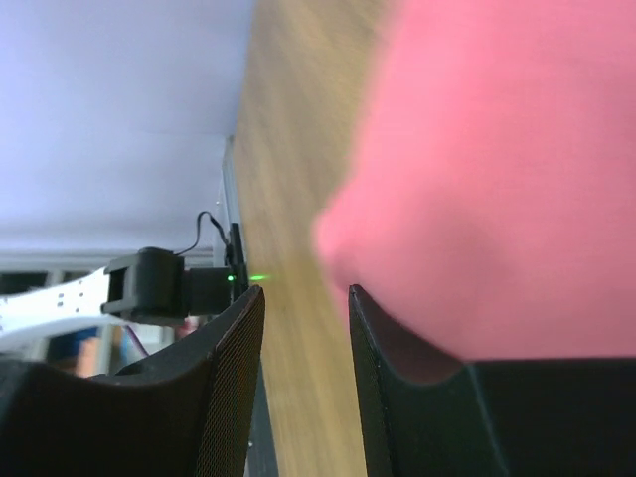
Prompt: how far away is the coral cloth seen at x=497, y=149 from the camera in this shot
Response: The depth of the coral cloth seen at x=497, y=149 is 11.1cm.

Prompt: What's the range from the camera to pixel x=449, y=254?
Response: The distance between the lens and pixel x=449, y=254 is 12.8cm.

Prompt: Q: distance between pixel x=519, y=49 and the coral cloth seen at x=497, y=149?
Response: The direct distance between pixel x=519, y=49 and the coral cloth seen at x=497, y=149 works out to 2.7cm.

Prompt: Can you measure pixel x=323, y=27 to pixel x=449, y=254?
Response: The distance of pixel x=323, y=27 from pixel x=449, y=254 is about 18.6cm.

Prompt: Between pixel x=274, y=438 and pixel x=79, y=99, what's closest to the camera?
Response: Between pixel x=79, y=99 and pixel x=274, y=438, the nearer to the camera turns out to be pixel x=274, y=438.

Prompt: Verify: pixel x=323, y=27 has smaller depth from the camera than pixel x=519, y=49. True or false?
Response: False

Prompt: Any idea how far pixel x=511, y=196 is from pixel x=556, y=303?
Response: Between pixel x=511, y=196 and pixel x=556, y=303, the distance is 3.1cm.

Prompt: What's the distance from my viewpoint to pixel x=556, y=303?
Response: The range from the camera to pixel x=556, y=303 is 9.3cm.

